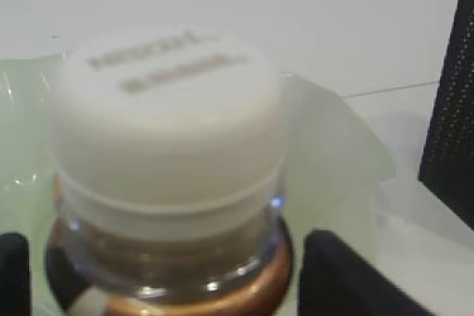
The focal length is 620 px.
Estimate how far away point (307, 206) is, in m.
0.28
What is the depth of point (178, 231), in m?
0.08
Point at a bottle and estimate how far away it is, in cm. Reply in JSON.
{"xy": [168, 249], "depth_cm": 7.8}
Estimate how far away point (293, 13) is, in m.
0.55
